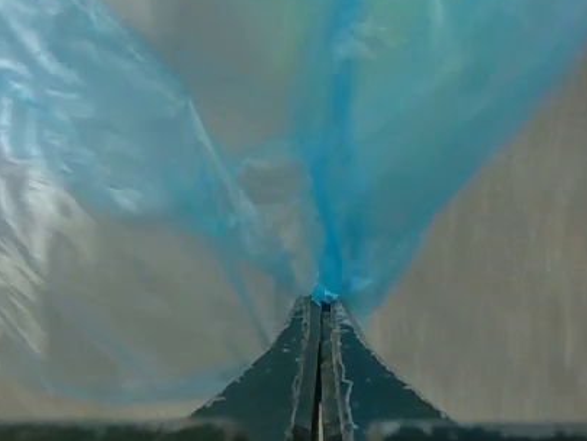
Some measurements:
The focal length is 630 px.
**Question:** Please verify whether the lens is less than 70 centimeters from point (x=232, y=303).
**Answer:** yes

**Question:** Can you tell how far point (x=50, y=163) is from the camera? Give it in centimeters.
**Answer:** 46.4 centimeters

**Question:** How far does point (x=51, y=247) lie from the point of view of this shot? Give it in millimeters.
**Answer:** 456 millimeters

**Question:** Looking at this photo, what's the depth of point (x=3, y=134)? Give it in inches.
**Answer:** 18.5 inches

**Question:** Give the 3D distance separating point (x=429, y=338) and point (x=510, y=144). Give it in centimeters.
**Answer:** 17.1 centimeters

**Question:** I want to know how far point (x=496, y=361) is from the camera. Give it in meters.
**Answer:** 0.416 meters

